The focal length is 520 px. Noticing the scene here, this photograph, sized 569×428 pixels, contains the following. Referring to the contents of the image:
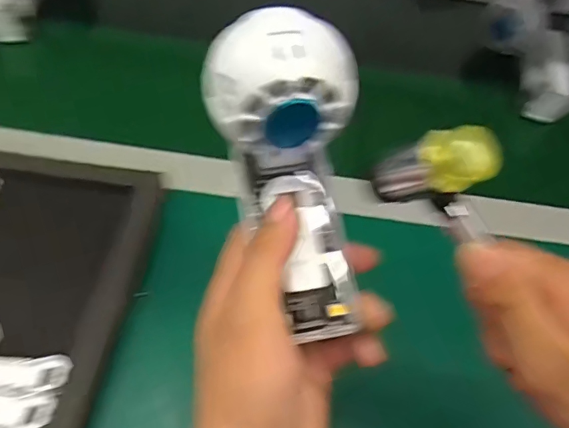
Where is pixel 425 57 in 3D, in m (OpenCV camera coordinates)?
(0.195, -0.215, 0.729)

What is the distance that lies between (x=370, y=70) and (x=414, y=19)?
9.6 cm

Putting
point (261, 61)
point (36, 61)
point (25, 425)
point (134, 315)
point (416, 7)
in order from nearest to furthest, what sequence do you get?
point (261, 61) → point (25, 425) → point (134, 315) → point (36, 61) → point (416, 7)

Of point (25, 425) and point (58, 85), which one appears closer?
point (25, 425)

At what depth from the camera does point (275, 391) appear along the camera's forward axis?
21.9 cm

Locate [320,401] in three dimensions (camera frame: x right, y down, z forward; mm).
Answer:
(18, 94, 262)

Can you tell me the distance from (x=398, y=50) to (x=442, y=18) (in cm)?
7.7

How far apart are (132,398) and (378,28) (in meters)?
0.62

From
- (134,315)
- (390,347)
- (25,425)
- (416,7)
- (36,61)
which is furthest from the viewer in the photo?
(416,7)

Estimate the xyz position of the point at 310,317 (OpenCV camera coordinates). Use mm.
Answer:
(13, 50, 255)

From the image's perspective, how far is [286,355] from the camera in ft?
0.75

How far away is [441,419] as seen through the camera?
1.218ft

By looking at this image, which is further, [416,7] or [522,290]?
[416,7]

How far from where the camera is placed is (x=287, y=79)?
21.0cm

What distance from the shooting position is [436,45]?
28.01 inches

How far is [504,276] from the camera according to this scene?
222 millimetres

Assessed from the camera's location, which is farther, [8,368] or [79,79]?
[79,79]

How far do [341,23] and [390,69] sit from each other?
0.336ft

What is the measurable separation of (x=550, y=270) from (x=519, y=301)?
0.082ft

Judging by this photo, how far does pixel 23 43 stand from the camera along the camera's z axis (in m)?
0.53

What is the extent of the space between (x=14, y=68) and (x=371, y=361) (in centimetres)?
47.2

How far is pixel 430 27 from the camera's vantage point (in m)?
0.71

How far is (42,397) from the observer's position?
1.010 feet
